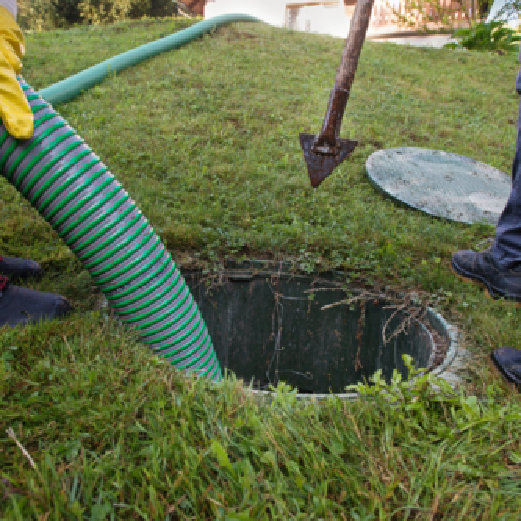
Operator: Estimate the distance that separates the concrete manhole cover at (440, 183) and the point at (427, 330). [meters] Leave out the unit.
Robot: 0.869
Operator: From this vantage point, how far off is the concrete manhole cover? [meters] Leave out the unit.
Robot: 1.893
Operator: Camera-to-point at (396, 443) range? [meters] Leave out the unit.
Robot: 0.756
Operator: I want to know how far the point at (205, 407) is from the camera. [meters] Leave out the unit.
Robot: 0.773
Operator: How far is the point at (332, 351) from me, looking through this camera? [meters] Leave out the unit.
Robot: 1.502
